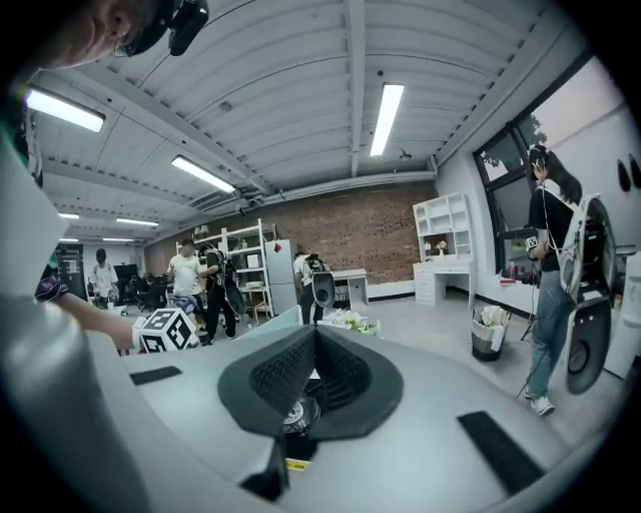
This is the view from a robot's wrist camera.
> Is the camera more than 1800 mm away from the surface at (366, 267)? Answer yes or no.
yes
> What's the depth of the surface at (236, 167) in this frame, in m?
2.203 m
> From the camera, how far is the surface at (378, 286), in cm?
322.1 cm
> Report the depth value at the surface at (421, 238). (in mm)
2820 mm
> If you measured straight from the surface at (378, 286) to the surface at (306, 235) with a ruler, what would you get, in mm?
1988 mm
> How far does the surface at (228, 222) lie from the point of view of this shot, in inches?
154.0 in
